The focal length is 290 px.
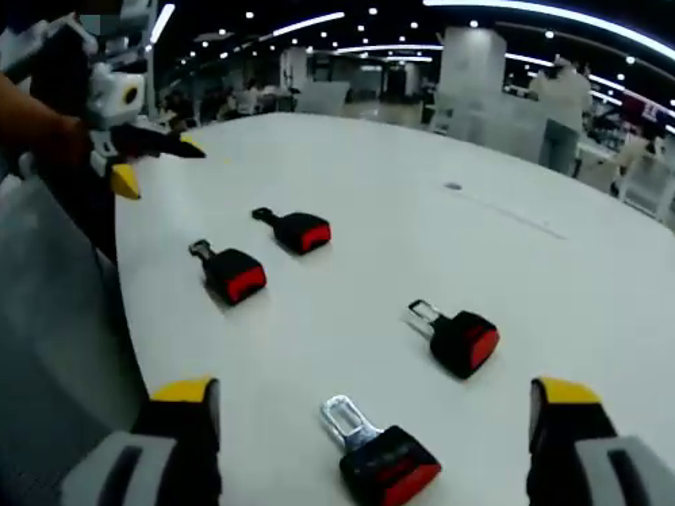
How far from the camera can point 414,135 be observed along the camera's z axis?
3.436 feet

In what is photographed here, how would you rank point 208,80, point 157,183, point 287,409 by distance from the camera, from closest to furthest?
point 287,409
point 157,183
point 208,80

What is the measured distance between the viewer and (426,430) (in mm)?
164

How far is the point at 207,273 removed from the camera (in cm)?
28.5

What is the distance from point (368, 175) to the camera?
23.71 inches

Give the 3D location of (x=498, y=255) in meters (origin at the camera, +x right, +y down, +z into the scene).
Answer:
(0.216, 0.002, 0.343)

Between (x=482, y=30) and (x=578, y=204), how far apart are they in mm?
5069

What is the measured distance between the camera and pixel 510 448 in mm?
140

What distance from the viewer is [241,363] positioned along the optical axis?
0.217 m

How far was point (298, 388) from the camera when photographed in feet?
0.652

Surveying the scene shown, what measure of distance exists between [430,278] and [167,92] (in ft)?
21.274

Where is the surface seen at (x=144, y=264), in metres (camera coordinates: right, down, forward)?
(-0.271, 0.014, 0.333)

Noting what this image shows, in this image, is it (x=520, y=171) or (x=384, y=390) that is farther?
(x=520, y=171)

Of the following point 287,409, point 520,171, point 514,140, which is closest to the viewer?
point 287,409

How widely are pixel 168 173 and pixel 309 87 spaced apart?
1327mm

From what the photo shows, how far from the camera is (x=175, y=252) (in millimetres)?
356

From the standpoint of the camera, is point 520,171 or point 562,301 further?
point 520,171

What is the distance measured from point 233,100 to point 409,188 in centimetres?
552.3

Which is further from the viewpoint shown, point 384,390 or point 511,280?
point 511,280

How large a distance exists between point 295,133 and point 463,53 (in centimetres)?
474.3

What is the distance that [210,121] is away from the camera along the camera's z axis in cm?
449.5

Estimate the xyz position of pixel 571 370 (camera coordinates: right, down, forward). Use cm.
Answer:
(21.5, 11.0, 18.4)

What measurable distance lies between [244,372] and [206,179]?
1.777 ft
